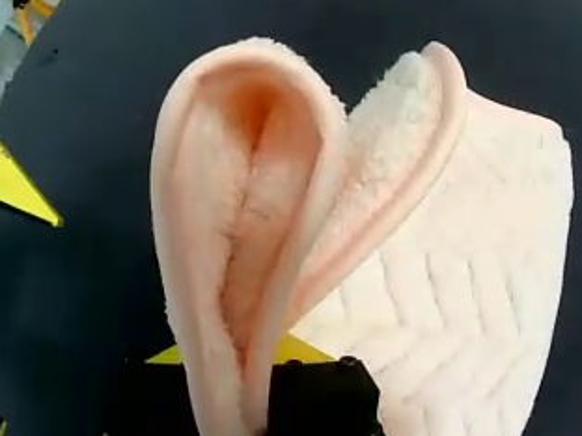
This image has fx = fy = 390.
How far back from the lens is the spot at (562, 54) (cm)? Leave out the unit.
19.3

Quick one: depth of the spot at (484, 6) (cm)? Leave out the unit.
22.0

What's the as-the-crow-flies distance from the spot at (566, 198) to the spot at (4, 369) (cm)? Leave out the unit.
45.6

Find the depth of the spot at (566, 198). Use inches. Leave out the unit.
6.8

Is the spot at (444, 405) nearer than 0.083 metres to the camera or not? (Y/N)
N

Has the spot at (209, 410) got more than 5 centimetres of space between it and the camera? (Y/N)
Y

